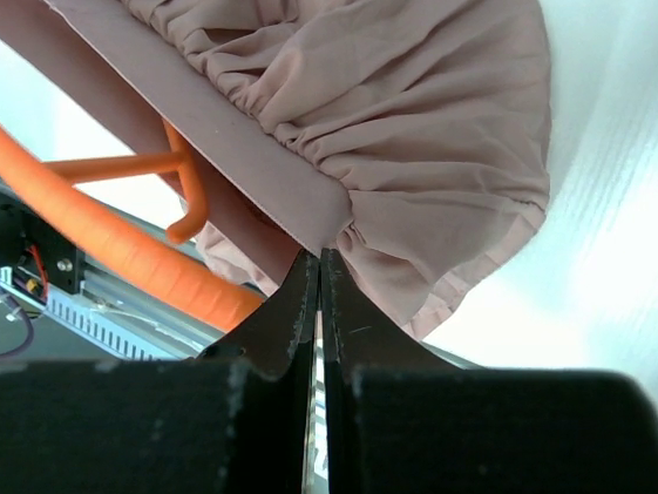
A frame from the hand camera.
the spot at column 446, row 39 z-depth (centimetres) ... 26
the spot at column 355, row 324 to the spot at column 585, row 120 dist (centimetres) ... 26
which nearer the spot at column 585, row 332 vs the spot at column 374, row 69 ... spot at column 374, row 69
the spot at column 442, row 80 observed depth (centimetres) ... 26
